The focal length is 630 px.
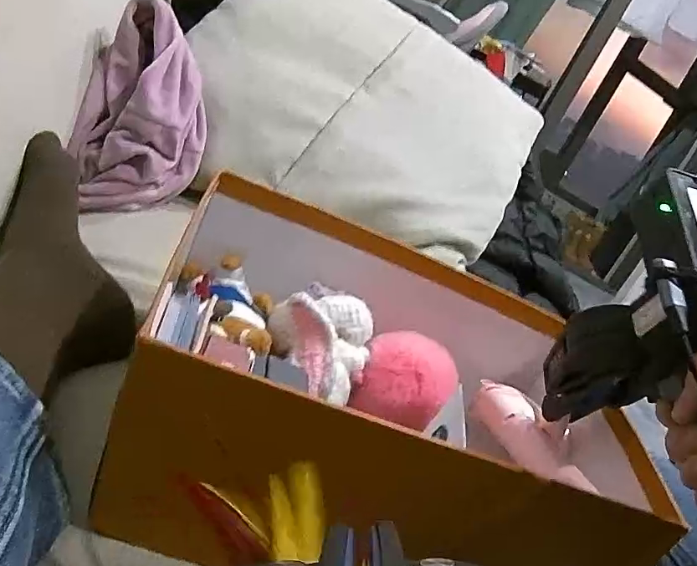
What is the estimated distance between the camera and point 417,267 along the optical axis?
0.42 metres

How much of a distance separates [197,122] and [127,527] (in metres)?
0.42

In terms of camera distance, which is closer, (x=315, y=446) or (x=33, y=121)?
(x=315, y=446)

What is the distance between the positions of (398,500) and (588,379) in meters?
0.13

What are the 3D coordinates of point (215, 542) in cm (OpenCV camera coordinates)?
(-6.1, 11.5, 26.1)

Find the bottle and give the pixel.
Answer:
[517, 428]

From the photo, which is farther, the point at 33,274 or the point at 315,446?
the point at 33,274

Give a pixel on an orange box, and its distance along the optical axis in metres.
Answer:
(362,466), 0.238 metres

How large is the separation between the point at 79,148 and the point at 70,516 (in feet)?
1.26

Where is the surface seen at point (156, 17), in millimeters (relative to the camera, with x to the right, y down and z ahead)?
(-179, -257, 542)

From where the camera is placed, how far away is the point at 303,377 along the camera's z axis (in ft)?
0.99

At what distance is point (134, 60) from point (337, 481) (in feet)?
1.55

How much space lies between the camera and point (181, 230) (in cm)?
54.5

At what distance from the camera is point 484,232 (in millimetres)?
700

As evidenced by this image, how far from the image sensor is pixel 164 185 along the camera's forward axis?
1.841ft

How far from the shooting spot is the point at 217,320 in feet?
1.15

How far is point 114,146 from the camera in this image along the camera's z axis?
524mm

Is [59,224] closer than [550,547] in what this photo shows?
No

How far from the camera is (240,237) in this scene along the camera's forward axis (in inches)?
16.22
